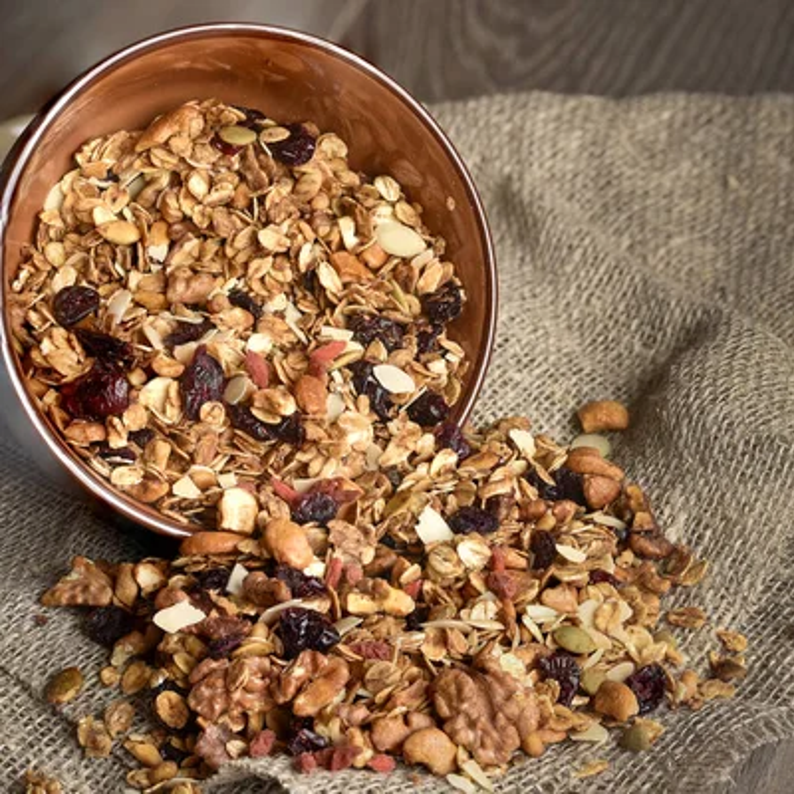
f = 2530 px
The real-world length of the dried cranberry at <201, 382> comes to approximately 18 mm.
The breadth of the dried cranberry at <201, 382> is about 10 mm.
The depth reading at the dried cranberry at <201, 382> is 625 mm.
